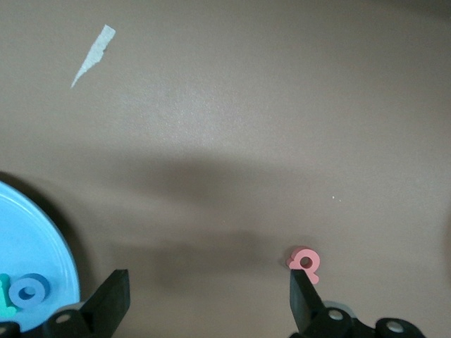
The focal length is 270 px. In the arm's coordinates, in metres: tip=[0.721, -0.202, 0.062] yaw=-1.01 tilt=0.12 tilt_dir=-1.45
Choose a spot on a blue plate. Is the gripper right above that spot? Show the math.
Blue plate: pixel (38, 269)
Spot straight below the gripper: (207, 234)
Gap right in the picture ~ -0.135 m
Gap up in the picture ~ -0.019 m
Picture right, in the arm's axes = (cos(yaw), sin(yaw)) = (cos(-1.01), sin(-1.01)) = (0.532, -0.847)
Picture up, in the arm's axes = (-sin(yaw), cos(yaw)) = (0.847, 0.532)
Move = gap right * picture right + gap up * picture up = -0.135 * (0.532, -0.847) + (-0.019) * (0.847, 0.532) = (-0.088, 0.104) m
New position = tip + move = (0.721, -0.202) + (-0.088, 0.104) = (0.633, -0.098) m
Distance to move = sqrt((-0.088)**2 + 0.104**2) = 0.136 m
Lined up (within 0.02 m)? 0.136 >= 0.02, so no
